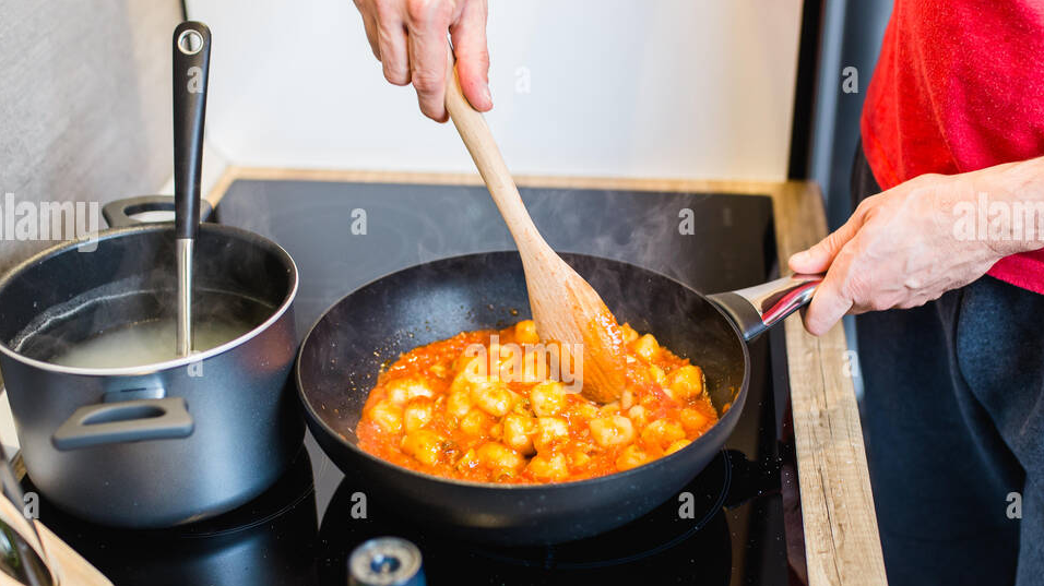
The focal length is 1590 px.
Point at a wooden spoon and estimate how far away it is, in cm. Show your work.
Position in the image: (547, 270)
Edges: (451, 68), (615, 399)
Size in pixels = √((615 - 451)² + (399 - 68)²) = 369 px
True size ≈ 23.3 cm
Depth = focal length × true size / size in pixels = 1590 × 23.3 / 369 = 100.4 cm
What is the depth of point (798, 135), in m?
1.307
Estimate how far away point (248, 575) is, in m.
0.896
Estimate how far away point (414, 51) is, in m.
0.941
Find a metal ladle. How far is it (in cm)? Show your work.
Position in the image: (189, 163)
Edges: (181, 356), (192, 21)
Size in pixels = √((192 - 181)² + (356 - 21)²) = 335 px
True size ≈ 19.7 cm
Depth = focal length × true size / size in pixels = 1590 × 19.7 / 335 = 93.5 cm
